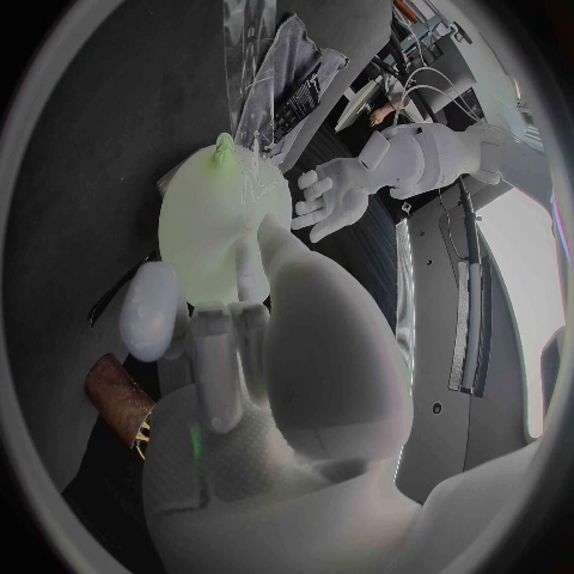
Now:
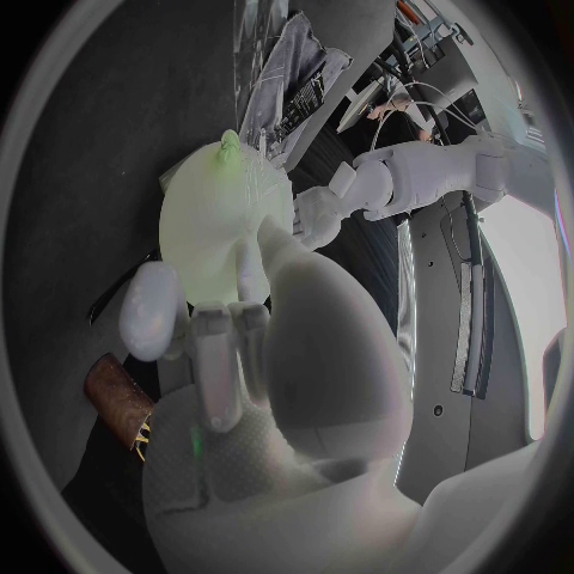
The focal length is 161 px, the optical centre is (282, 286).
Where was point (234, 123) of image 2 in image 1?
[229, 126]
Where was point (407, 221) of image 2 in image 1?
[405, 220]
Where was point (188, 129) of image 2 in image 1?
[184, 134]
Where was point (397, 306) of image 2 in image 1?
[396, 305]
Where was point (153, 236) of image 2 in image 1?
[152, 238]
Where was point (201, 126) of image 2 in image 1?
[197, 130]
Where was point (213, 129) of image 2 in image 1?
[209, 133]
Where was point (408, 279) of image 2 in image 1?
[407, 277]
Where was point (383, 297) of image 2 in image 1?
[382, 296]
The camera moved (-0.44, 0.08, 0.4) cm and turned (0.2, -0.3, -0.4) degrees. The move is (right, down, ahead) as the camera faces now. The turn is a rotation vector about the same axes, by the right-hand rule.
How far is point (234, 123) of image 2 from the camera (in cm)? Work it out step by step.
Match in image 1: (229, 126)
Lens distortion: too large to triangulate
Estimated depth ≈ 16.2 cm
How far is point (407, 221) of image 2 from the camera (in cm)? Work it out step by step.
Match in image 1: (405, 220)
Lens distortion: too large to triangulate
Estimated depth ≈ 176.9 cm
